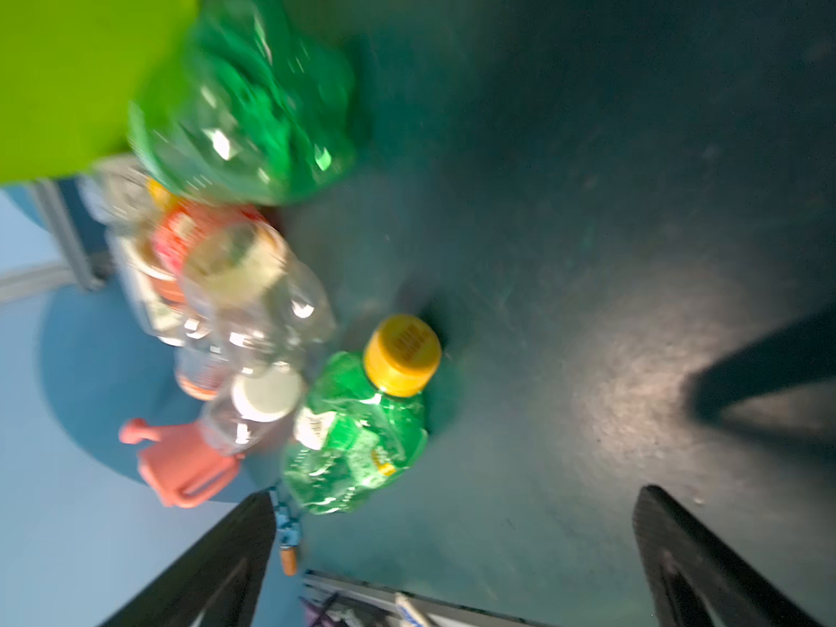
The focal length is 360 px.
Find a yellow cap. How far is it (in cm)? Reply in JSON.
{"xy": [402, 352], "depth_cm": 15.4}
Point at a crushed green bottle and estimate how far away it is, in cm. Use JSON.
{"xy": [362, 436], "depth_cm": 18.7}
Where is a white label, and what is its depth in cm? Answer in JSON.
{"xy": [311, 424], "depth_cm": 19.6}
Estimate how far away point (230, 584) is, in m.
0.082
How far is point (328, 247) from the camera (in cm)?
20.1
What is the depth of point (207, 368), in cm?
28.8
